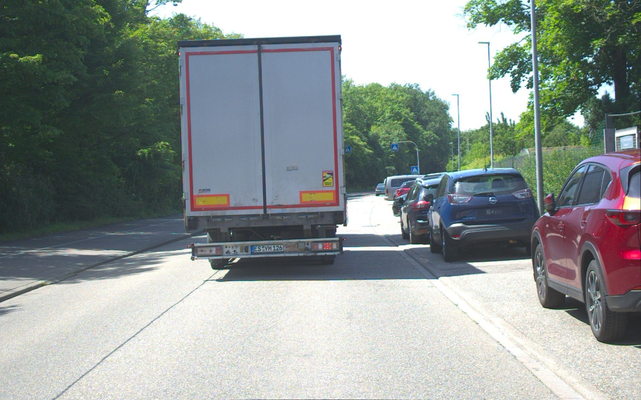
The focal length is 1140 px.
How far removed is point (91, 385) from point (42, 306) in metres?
7.45

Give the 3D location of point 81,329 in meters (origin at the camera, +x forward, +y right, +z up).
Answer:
(12.52, -2.60, -1.45)

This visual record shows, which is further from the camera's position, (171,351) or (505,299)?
(505,299)

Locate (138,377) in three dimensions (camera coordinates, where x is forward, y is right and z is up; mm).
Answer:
(8935, -1404, -1414)

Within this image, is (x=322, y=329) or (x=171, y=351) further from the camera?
(x=322, y=329)

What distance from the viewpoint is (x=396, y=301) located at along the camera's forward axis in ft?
46.2

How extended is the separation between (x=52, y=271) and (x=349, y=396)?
14.8m

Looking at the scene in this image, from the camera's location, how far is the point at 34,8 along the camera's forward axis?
105 feet

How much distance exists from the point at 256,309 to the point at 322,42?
5490mm

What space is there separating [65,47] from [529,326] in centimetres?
2442

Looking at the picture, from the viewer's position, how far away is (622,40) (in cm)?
3133

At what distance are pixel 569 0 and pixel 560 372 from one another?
23.7 m

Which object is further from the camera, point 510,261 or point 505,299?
point 510,261

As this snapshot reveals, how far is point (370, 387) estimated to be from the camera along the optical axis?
8.44 meters

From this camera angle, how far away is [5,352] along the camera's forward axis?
11.2 meters

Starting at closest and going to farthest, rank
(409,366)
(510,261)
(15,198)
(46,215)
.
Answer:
(409,366) → (510,261) → (15,198) → (46,215)

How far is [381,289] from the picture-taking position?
15809 mm

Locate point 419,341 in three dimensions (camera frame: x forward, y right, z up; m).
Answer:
(10.73, 0.95, -1.36)

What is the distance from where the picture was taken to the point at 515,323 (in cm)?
1180

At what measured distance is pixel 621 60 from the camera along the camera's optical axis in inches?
1338

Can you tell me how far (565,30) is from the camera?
1237 inches

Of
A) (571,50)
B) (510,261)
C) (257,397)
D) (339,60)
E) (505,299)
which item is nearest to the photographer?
(257,397)

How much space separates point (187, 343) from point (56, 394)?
251cm
